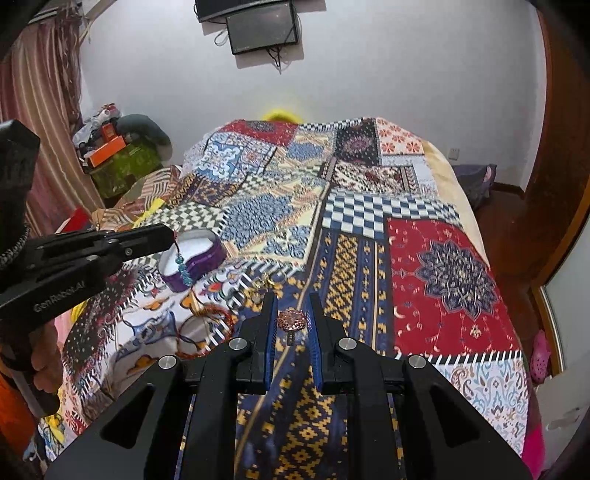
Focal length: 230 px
Give me the range from the camera to the surface at [190, 305]. Measure in inches. Reply in plain English.
=> The depth is 8.8 in.
Report the depth value at the surface at [266, 227]. Measure in inches. Reply in plain English.
=> The camera is 13.5 in from the surface at [266, 227].
I need to know if the surface at [381, 347] is closer than 3 in to the camera. Reply YES or NO.
=> NO
I'd like the distance from the camera to the surface at [319, 244]. Measure in inches. Reply in plain English.
=> Approximately 10.5 in.
How far away does the surface at [163, 137] sit from the point where this was shot? Measure in inches. Reply in plain English.
=> Somewhere near 55.4 in.
distance from camera to the surface at [215, 95]? Measure in inches. Reply in plain English.
=> About 48.0 in.
Is distance camera to the surface at [375, 92] smaller than 60 in? Reply YES or NO.
=> YES
